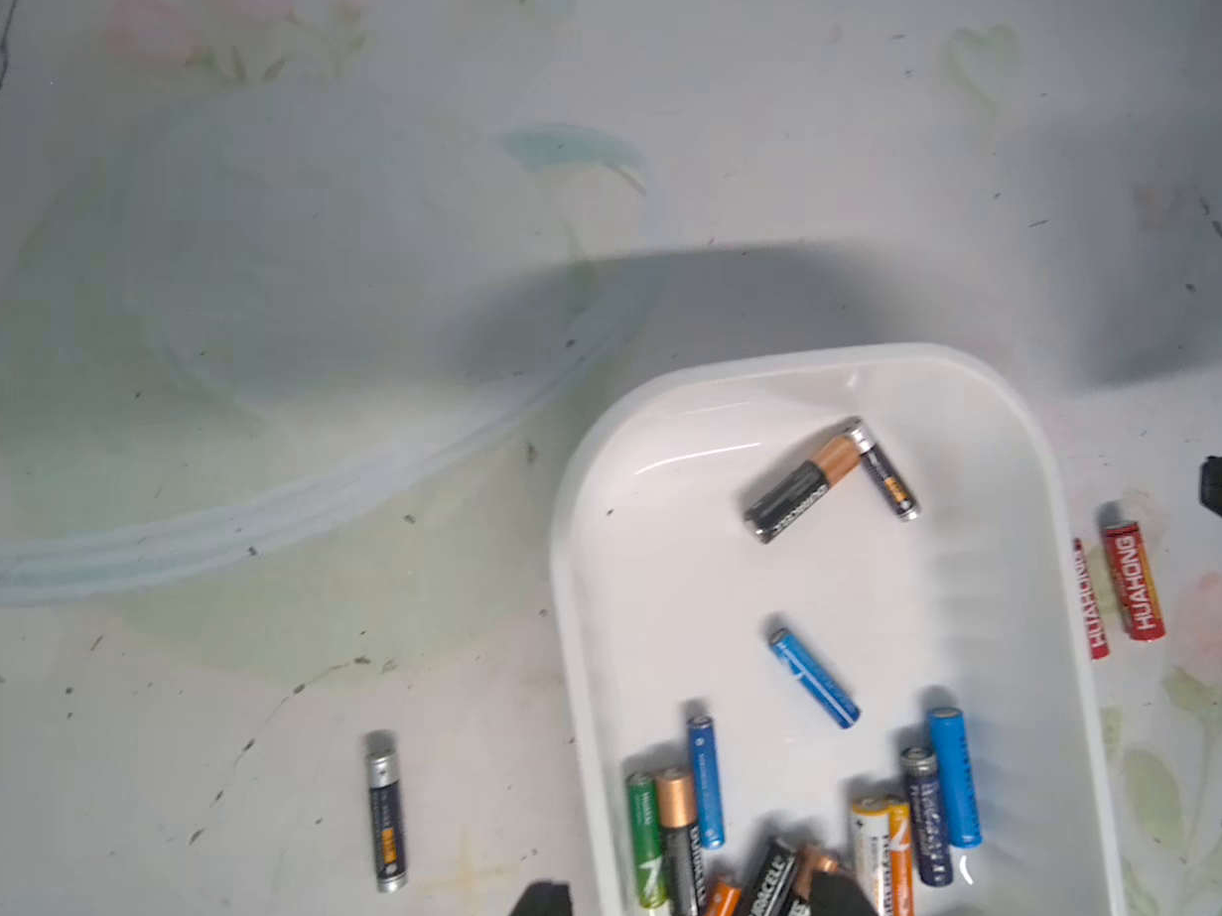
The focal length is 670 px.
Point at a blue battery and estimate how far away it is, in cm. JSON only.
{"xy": [785, 646], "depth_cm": 25.0}
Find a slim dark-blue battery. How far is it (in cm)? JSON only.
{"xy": [700, 724], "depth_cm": 24.4}
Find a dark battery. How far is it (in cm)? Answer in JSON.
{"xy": [686, 877], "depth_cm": 23.7}
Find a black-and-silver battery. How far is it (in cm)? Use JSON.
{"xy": [382, 757], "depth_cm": 22.1}
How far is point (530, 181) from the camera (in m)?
0.24
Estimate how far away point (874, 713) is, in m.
0.26
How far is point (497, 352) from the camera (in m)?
0.24
